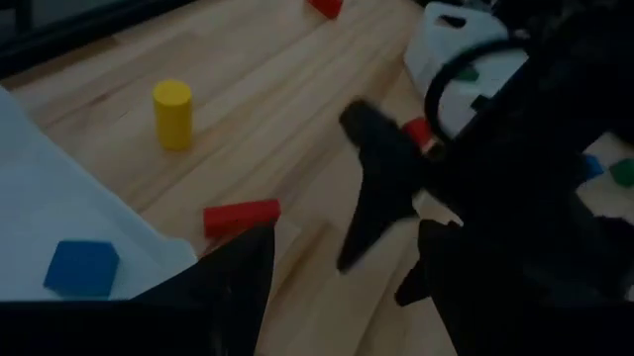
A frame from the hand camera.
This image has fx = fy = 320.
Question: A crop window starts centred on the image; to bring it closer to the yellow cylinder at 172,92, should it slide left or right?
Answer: Left

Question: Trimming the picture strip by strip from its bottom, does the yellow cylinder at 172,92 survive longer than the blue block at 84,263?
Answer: Yes

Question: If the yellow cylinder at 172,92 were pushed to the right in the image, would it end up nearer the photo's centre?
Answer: Yes

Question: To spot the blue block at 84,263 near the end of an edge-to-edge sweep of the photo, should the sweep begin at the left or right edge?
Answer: Right

